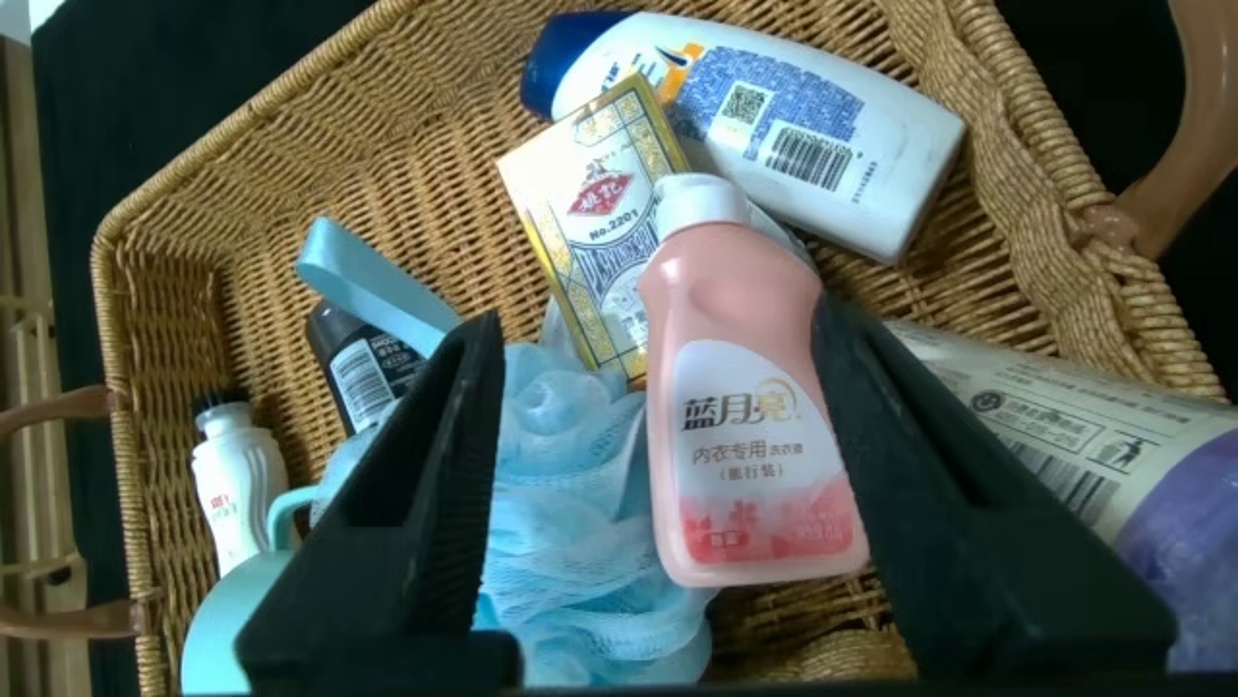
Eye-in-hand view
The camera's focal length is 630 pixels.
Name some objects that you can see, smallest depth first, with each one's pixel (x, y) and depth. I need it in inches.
- pink detergent bottle: [751, 484]; 6.0 in
- white lotion bottle: [848, 153]; 8.1 in
- black bottle: [366, 368]; 10.3 in
- small white bottle: [238, 469]; 12.2 in
- wicker basket: [395, 128]; 12.9 in

